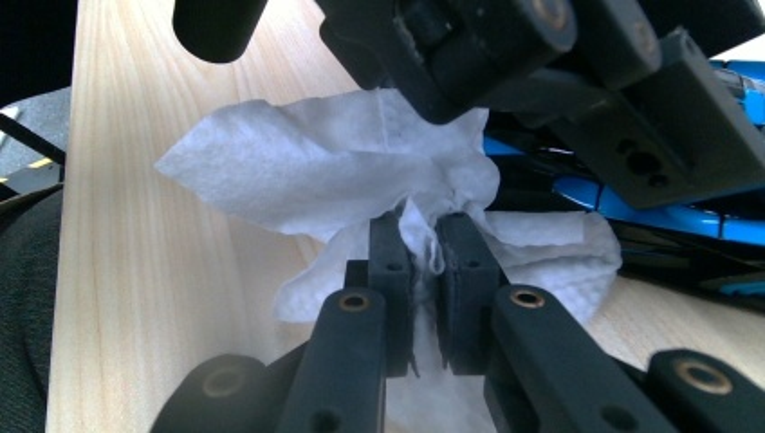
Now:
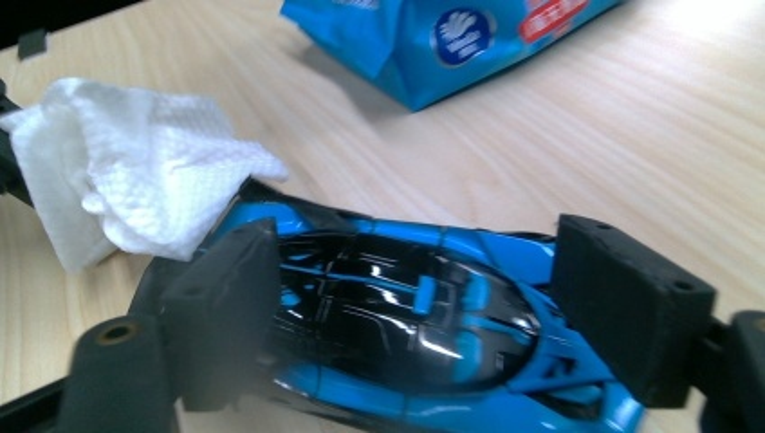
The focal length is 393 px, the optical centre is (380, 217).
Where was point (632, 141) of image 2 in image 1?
out of view
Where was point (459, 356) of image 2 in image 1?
out of view
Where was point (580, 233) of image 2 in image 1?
on the gripper
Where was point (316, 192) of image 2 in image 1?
hidden
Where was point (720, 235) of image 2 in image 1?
out of view
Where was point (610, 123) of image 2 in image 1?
out of view
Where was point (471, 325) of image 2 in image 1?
out of view
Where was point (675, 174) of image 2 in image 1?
out of view
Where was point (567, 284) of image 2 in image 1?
on the gripper
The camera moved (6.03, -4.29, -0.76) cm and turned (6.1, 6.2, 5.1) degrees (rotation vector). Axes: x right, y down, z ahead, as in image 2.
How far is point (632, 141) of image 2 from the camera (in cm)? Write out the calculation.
Same point in image 1: out of view, so can't triangulate
Depth by eye: about 17.6 cm
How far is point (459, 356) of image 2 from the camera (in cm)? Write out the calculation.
Same point in image 1: out of view, so can't triangulate
Depth by eye: about 10.5 cm
